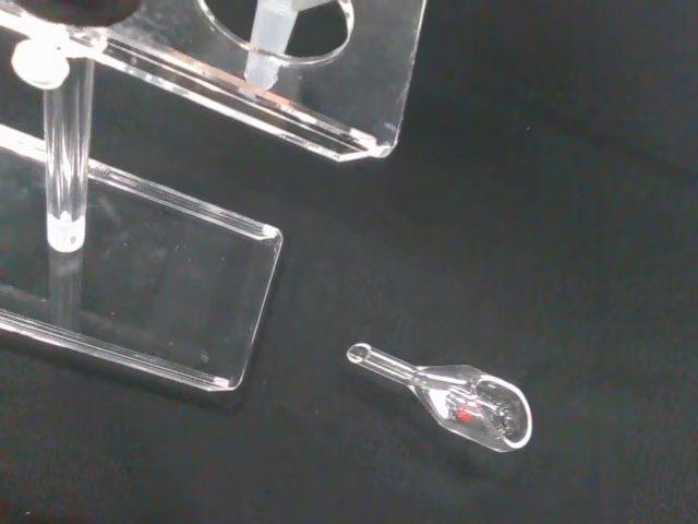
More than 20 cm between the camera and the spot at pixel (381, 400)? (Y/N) Y
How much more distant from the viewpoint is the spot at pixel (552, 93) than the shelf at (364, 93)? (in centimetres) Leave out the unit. 34.3
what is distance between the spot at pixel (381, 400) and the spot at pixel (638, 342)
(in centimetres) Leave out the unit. 19.6
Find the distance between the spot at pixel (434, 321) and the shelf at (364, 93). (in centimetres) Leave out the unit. 22.5
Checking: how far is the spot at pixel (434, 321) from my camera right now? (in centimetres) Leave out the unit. 38.9
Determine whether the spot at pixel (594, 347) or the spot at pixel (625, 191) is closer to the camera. spot at pixel (594, 347)
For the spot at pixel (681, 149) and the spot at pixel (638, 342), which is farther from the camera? spot at pixel (681, 149)
